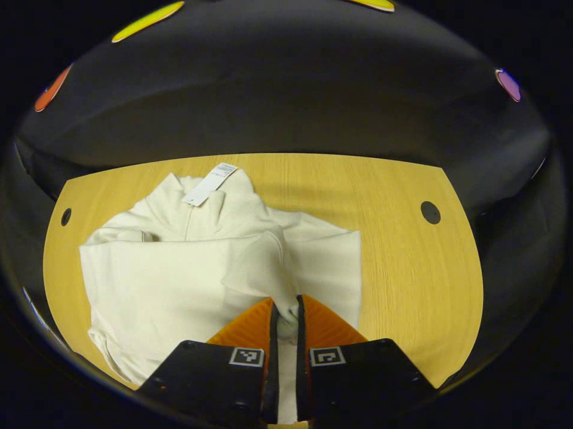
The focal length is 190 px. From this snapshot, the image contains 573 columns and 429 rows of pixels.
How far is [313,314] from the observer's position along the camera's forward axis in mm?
110

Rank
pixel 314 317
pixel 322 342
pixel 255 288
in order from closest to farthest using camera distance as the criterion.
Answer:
pixel 322 342
pixel 314 317
pixel 255 288

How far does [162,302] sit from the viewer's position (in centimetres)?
17.0

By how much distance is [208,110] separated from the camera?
22.1cm

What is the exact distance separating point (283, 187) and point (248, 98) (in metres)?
0.158

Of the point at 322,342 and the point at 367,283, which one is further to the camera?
the point at 367,283

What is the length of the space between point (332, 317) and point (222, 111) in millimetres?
293

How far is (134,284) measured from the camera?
177mm

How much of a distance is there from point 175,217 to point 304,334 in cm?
24.8

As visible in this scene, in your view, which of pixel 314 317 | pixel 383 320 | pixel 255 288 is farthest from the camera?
pixel 383 320

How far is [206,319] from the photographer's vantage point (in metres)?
0.164

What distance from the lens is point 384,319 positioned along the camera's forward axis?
0.699 feet

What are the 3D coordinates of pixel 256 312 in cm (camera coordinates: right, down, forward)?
(-2.0, 7.5, 11.2)

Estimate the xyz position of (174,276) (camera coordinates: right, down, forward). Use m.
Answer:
(-0.135, 0.083, 0.190)

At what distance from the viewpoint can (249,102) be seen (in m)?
0.210

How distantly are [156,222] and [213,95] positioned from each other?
22.4 cm

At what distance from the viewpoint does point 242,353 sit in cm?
6.0

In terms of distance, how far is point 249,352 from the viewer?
6.2cm

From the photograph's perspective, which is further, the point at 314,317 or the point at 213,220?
the point at 213,220

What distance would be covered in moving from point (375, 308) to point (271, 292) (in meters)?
0.183

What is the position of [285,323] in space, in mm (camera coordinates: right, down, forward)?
(-2, 89, 117)

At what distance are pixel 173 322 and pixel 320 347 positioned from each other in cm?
18.3

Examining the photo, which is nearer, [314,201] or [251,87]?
[251,87]
